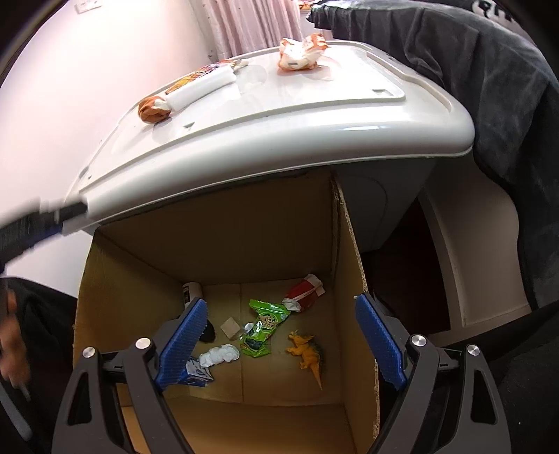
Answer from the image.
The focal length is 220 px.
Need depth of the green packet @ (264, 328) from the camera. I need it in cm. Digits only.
38.1
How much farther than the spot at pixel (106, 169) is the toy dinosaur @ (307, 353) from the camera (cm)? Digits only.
13.0
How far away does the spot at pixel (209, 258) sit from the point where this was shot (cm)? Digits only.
34.7
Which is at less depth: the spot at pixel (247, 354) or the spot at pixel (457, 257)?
spot at pixel (457, 257)
